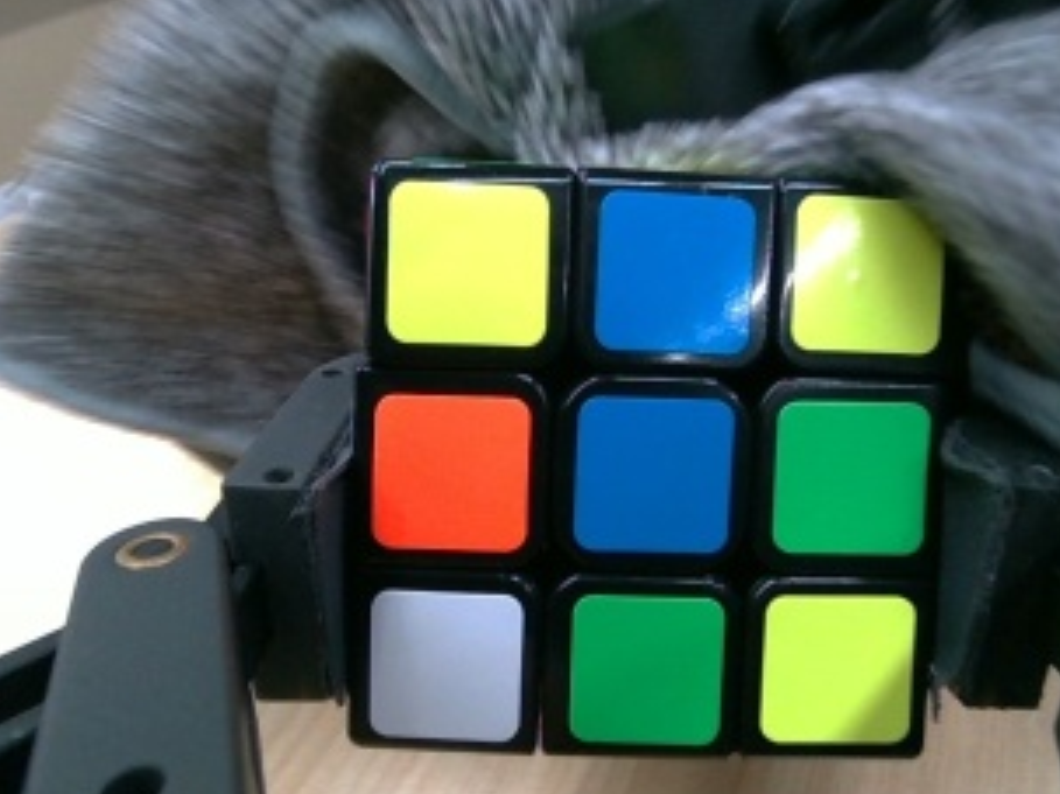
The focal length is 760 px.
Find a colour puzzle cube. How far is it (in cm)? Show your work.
Pixel: (655, 383)
Endpoints: (353, 449), (936, 481)
Size in pixels = sqrt((936 - 353)**2 + (481 - 449)**2) = 584 px
True size ~ 6.2 cm
Depth = focal length * true size / size in pixels = 760 * 6.2 / 584 = 8.1 cm
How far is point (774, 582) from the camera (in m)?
0.080
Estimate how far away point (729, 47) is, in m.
0.084
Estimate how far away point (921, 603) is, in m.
0.081
